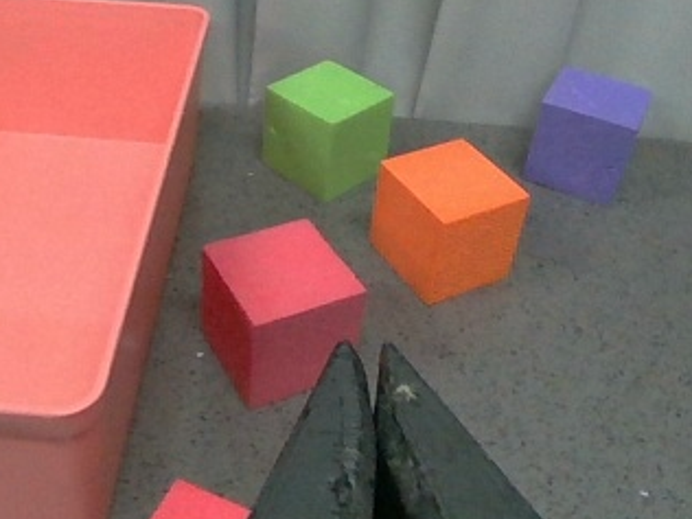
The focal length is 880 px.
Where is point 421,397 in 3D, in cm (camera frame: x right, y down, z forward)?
(0.7, 1.4, 9.0)

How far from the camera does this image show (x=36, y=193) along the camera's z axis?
536 mm

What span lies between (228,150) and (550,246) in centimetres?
22.4

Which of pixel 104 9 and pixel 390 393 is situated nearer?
pixel 390 393

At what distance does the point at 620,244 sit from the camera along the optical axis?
22.26 inches

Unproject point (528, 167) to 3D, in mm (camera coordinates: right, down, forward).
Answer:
(124, -63, 605)

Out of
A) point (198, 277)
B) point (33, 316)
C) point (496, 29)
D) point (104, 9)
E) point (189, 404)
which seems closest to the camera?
point (189, 404)

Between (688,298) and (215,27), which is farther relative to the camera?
(215,27)

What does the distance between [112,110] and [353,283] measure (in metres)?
0.248

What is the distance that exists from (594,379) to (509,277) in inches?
3.33

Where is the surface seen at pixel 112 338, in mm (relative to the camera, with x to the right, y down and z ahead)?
(-84, 28, 310)

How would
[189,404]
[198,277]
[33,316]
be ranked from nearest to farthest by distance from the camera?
[189,404], [33,316], [198,277]

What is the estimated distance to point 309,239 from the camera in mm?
439

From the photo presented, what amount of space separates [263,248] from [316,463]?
1.163ft

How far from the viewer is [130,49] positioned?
54.5 cm

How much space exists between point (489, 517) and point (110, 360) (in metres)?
0.248

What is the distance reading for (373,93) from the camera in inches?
22.10

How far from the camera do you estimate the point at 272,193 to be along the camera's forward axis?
570 mm

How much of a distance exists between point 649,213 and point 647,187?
31 millimetres

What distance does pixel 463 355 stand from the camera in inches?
18.62

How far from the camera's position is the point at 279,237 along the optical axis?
0.438 meters

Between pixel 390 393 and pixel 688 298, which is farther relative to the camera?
pixel 688 298

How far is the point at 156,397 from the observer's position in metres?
0.424
